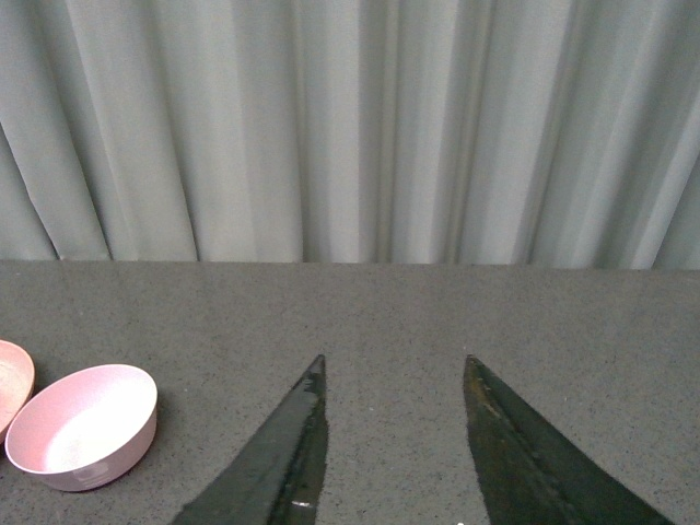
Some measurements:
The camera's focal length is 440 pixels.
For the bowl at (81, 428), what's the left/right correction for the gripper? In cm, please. 27.3 centimetres left
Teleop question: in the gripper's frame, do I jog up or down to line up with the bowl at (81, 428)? down
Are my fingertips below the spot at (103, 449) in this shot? no
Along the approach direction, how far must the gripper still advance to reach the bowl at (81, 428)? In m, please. 0.211 metres
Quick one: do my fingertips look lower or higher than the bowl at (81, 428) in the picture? higher
